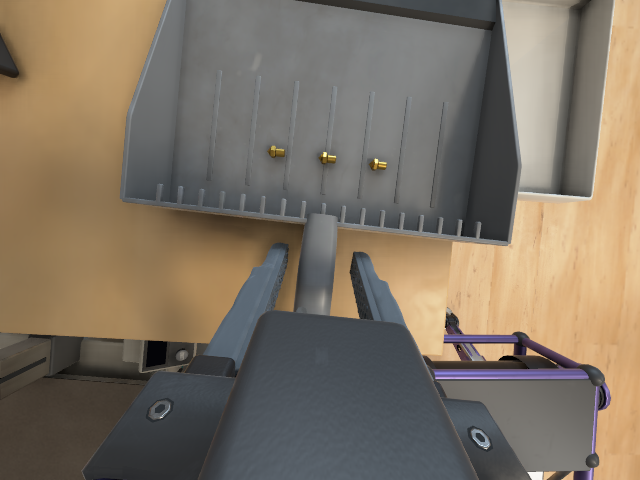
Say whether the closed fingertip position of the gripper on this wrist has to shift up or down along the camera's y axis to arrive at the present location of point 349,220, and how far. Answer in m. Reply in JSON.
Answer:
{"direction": "up", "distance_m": 0.029}

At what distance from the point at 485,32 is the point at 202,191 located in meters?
0.249

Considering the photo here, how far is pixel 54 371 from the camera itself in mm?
319

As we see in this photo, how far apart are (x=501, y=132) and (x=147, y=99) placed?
0.239 metres

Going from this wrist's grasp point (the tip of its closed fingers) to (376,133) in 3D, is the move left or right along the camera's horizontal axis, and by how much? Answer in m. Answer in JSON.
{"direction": "right", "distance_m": 0.045}

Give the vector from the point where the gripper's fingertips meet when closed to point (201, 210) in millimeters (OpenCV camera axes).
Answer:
(-72, -31, -23)

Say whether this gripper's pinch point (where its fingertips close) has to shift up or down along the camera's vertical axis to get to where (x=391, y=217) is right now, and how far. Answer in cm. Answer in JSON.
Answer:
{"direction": "up", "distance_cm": 3.1}

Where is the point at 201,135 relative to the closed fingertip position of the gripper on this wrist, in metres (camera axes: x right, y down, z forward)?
(-0.092, -0.094, 0.018)

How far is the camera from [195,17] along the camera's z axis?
7.16 inches

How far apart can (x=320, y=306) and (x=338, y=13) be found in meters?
0.221

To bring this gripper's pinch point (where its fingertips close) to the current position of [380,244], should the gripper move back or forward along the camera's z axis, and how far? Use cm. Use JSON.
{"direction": "forward", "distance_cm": 3.0}

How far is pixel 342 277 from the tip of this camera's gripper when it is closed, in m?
0.040

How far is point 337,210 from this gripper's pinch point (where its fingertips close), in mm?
46

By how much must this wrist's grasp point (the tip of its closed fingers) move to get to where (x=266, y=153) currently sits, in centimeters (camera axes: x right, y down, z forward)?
(-4.2, -8.1, 2.1)

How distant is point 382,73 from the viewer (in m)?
0.189

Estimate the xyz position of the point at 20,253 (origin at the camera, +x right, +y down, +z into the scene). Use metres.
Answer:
(-0.236, 0.011, 0.188)

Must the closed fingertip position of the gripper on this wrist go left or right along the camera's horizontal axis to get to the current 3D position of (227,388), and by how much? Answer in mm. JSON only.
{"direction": "left", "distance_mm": 21}

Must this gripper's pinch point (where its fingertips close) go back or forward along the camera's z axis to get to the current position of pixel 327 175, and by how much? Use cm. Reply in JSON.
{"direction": "forward", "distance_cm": 2.2}

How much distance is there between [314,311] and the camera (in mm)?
142

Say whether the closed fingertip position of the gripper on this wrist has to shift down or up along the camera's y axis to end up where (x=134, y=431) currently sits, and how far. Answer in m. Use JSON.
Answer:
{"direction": "down", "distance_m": 0.023}
